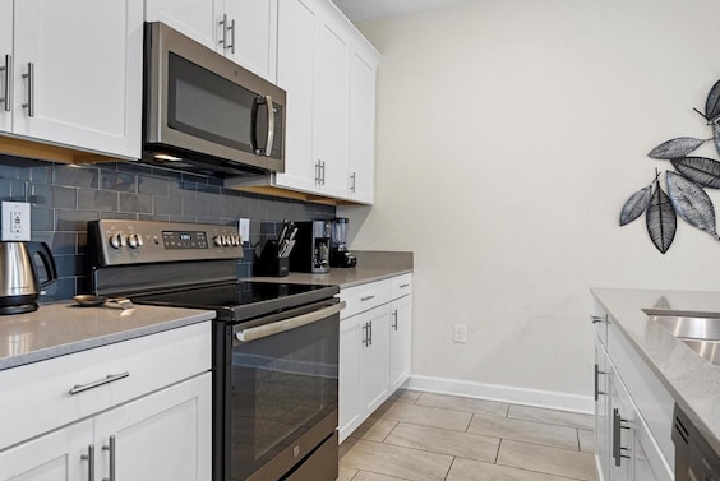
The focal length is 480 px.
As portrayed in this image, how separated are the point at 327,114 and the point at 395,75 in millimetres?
908

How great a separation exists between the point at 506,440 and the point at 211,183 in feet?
6.61

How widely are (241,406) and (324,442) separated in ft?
2.14

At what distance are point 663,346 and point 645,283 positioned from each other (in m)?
2.01

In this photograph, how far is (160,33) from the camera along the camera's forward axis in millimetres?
1540

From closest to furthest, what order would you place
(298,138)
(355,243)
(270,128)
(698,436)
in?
(698,436)
(270,128)
(298,138)
(355,243)

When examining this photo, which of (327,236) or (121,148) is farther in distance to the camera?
(327,236)

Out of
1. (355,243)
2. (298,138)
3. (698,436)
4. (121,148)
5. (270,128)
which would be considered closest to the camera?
(698,436)

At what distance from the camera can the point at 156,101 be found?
155cm

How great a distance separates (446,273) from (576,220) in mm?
902

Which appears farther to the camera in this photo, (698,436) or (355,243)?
(355,243)

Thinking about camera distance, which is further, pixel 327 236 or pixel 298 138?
pixel 327 236

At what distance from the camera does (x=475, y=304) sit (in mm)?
3197

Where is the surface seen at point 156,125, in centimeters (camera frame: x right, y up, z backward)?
(-66, 37, -155)

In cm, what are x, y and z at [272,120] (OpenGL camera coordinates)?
(-38, 52, -207)

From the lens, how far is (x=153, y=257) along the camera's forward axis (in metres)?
1.78

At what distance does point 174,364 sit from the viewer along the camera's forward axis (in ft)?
4.13

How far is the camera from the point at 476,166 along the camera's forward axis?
3.18 meters

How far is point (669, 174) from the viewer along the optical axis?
2.71 meters

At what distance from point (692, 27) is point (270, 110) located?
2478 mm

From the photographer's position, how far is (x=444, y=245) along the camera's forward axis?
3274 millimetres

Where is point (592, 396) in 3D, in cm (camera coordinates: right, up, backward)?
(144, -96, -291)

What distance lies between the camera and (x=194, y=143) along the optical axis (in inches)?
66.2
